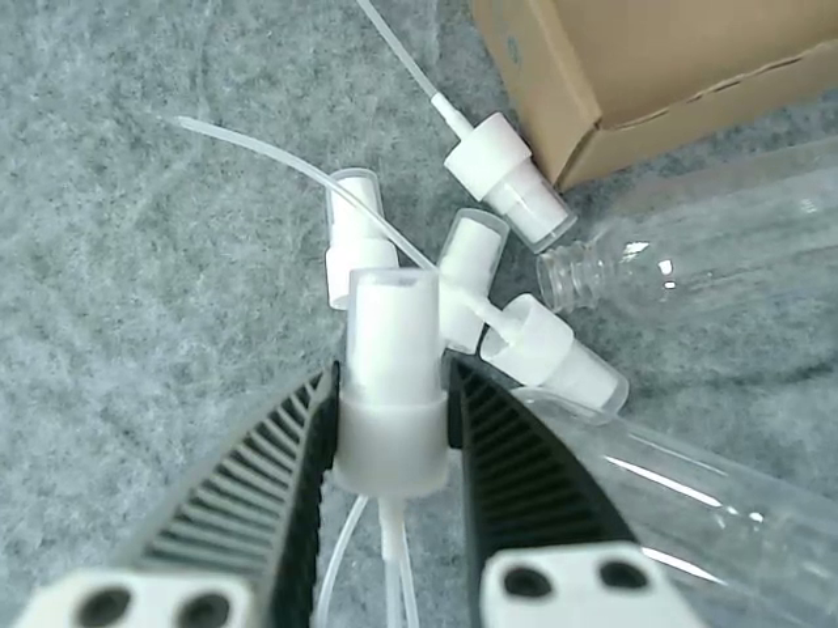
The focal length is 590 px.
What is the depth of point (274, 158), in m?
0.186
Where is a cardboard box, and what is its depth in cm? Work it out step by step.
Location: (629, 79)
Endpoints: (508, 95), (815, 95)
Apparent span = 815 - 508 = 307 px
Real span ≈ 9.1 cm
Depth = focal length · real span / apparent span = 590 · 9.1 / 307 = 17.5 cm
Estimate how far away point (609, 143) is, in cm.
14.7
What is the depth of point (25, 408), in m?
0.186
